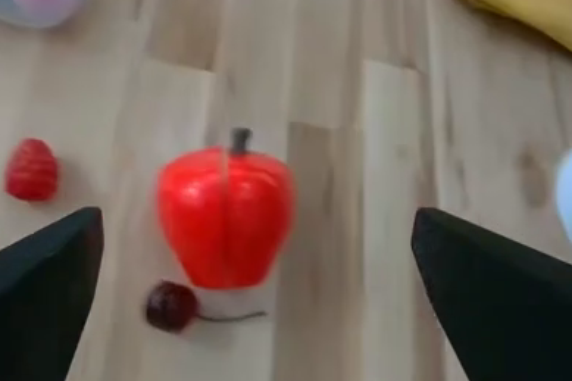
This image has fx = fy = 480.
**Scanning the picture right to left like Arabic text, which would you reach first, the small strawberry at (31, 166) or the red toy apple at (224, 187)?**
The red toy apple

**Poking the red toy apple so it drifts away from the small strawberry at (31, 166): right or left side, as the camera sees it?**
Left

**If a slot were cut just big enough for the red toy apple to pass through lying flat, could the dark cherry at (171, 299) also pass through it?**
Yes

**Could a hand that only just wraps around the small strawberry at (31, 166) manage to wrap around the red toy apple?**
No

